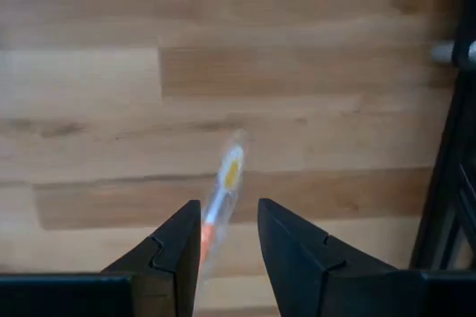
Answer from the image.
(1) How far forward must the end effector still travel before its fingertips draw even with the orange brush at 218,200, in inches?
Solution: 3.8 in
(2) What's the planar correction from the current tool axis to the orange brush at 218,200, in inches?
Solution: left: 0.1 in / down: 1.9 in
